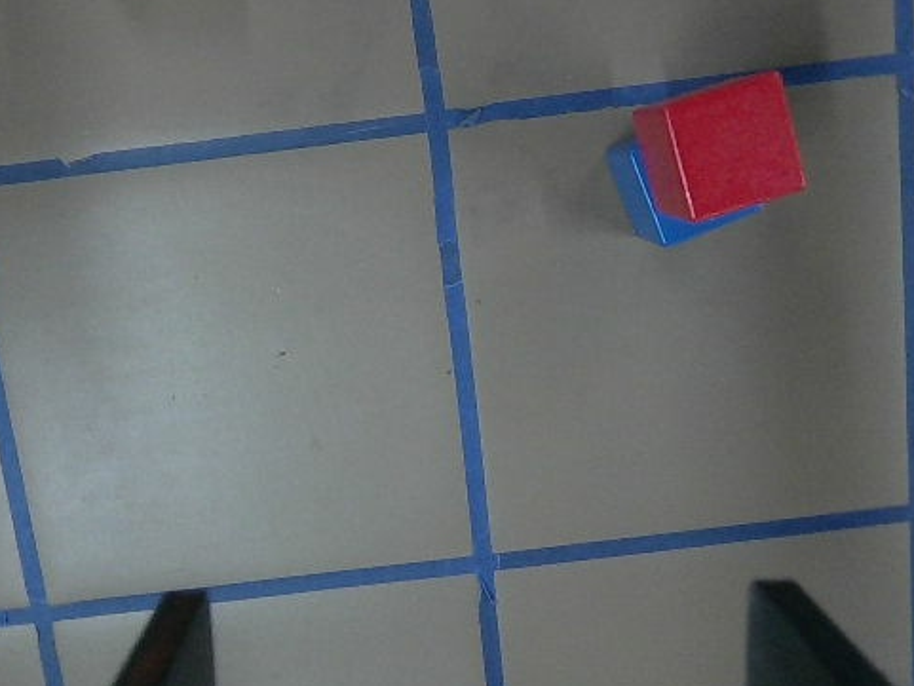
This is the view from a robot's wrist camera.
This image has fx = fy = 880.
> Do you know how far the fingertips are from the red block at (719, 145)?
0.250 meters
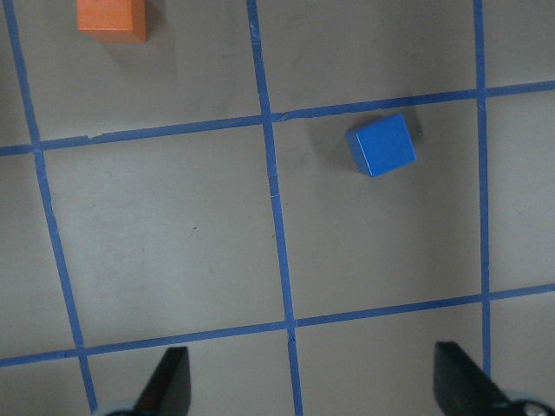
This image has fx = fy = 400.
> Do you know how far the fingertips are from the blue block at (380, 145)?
0.279 meters
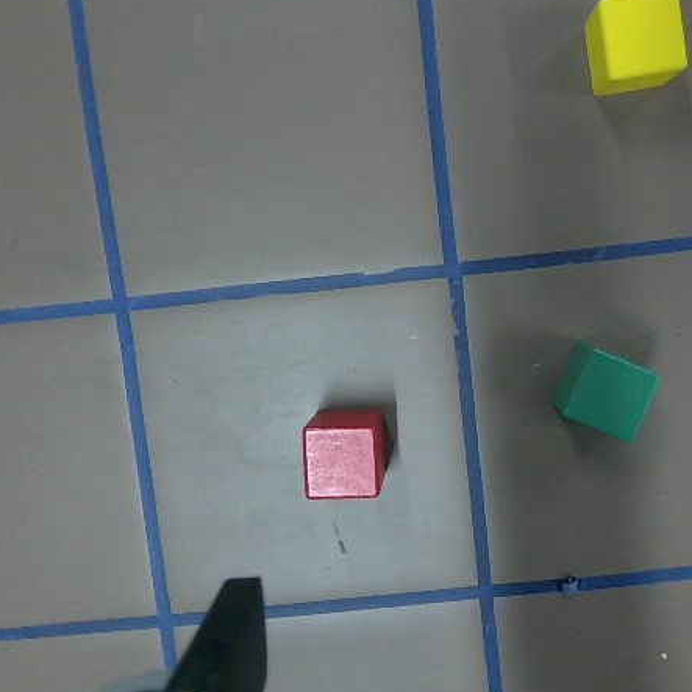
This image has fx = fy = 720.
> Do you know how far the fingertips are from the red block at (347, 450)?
0.318 meters
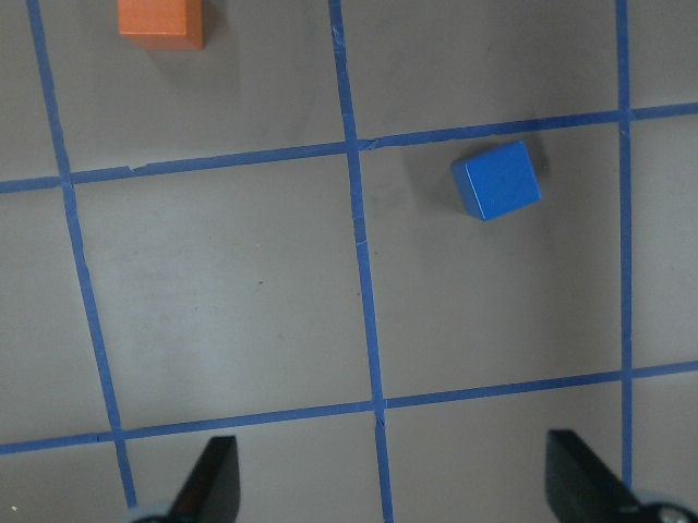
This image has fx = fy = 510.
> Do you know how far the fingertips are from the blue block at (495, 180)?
0.282 meters
